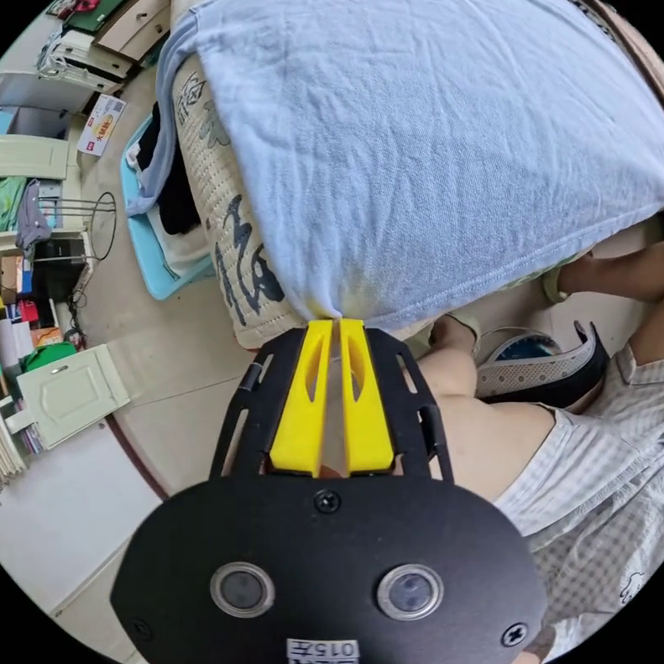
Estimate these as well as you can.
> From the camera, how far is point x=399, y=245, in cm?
12.5 centimetres
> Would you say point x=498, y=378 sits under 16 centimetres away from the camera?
nope
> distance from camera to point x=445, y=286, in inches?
5.3 inches
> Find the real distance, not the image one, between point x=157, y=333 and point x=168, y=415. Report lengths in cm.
44.4 centimetres
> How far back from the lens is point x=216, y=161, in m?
0.153 metres
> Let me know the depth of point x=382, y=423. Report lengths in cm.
7.2 centimetres
